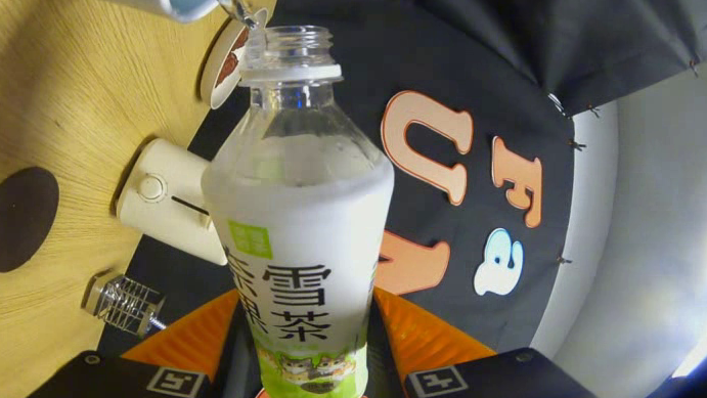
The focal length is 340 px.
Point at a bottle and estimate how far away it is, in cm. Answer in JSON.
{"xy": [299, 174], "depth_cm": 8.2}
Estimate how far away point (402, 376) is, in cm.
7.2
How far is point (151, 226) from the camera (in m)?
0.34
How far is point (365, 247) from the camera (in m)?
0.09
